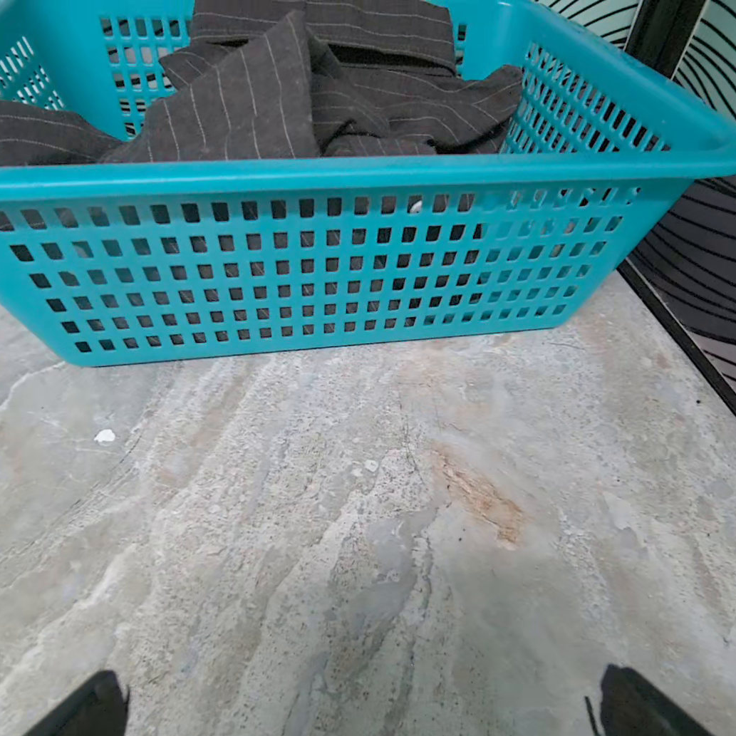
> Check: the crumpled cloth at (x=249, y=96) lies to the left of the end effector? (yes/no)
yes
> Give the along-axis distance from the fingertip plane to the crumpled cloth at (x=249, y=96). A rough figure will do.
8 inches
